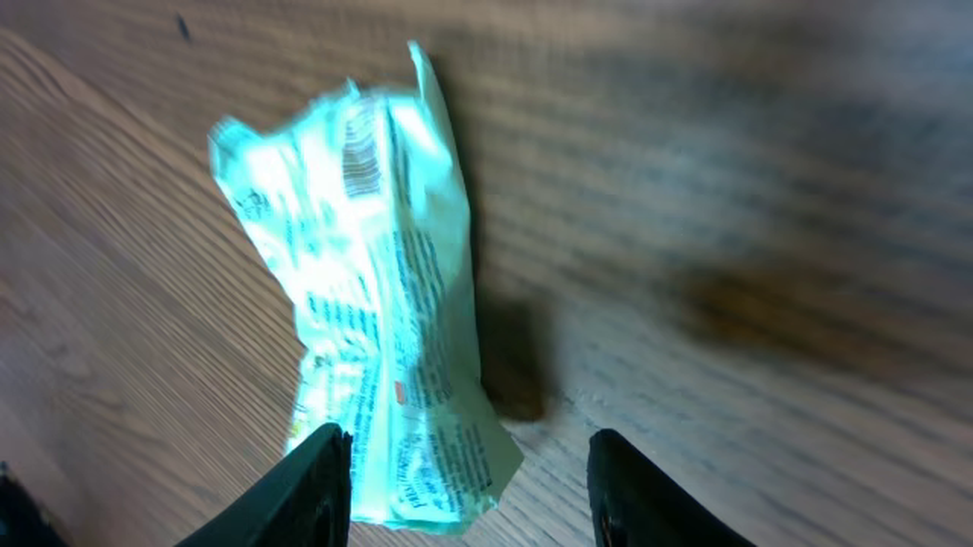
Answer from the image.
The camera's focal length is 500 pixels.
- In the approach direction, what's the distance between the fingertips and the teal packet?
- Roughly 0.04 m.
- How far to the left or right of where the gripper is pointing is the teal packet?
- Left 0.03 m.
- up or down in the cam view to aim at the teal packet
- Up.
